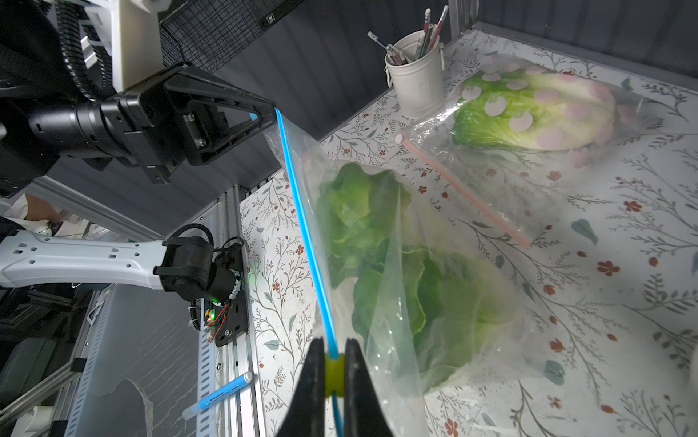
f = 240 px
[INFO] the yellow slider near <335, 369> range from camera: 78 mm
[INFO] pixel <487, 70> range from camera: 360 mm
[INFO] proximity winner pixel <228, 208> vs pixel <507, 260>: pixel <507, 260>
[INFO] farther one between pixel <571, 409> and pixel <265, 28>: pixel <265, 28>
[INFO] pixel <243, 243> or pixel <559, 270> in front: pixel <559, 270>
